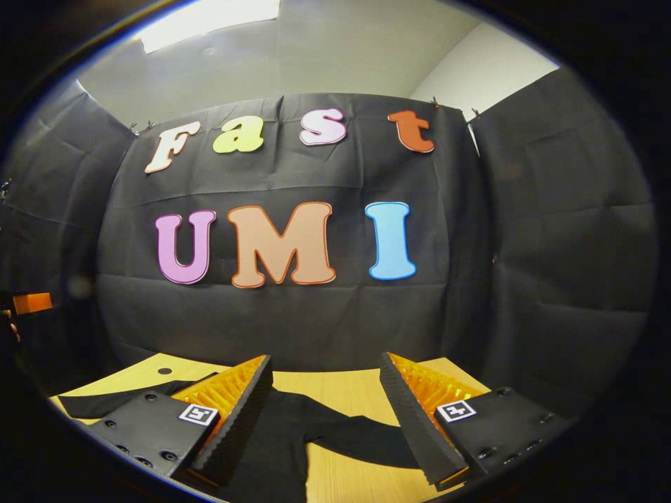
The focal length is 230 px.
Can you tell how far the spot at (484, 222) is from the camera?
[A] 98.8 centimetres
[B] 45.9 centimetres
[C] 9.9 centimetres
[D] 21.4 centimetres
A

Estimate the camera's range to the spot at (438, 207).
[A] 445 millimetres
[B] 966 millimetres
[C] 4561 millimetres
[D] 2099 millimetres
B

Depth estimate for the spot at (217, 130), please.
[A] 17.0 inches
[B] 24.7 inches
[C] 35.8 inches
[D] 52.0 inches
C

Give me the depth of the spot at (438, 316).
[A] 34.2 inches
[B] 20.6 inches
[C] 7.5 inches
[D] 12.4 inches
A

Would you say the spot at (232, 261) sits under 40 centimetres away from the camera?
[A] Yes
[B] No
B

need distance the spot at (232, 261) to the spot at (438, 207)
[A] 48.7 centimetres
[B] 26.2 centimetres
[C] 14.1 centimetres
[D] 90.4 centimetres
D

